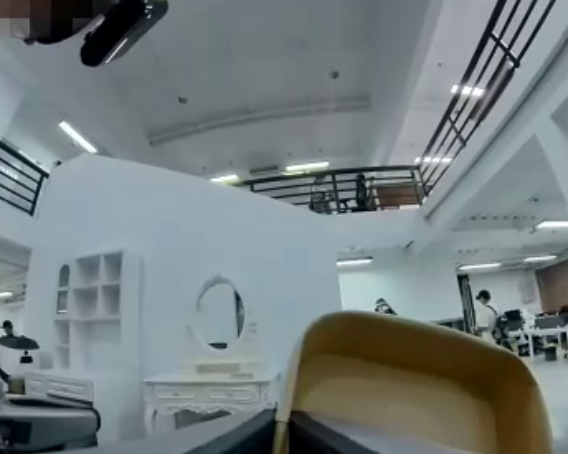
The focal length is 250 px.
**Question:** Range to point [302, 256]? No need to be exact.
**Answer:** 2.1 m

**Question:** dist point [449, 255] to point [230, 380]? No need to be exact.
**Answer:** 4.7 m

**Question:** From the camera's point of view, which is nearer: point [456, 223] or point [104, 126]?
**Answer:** Point [456, 223]

